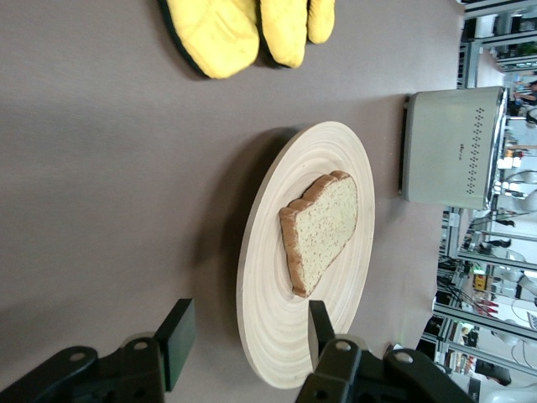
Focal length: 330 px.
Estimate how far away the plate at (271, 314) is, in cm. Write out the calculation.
True size ≈ 28.0 cm
Opposite edges: (278, 388), (331, 122)
Apparent size = √((331 − 278)² + (388 − 122)²) = 271 px
Depth = focal length × true size / apparent size = 330 × 28.0 / 271 = 34.1 cm
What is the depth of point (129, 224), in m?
0.223
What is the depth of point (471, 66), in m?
1.635
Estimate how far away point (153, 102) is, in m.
0.226
